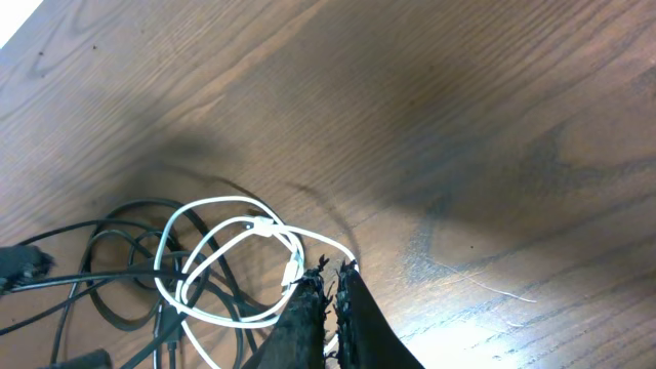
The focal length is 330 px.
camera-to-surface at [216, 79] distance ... 31.2 cm
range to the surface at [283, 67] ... 28.4 cm
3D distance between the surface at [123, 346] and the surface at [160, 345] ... 4.7 cm
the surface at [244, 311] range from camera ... 25.8 cm
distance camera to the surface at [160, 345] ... 28.6 cm
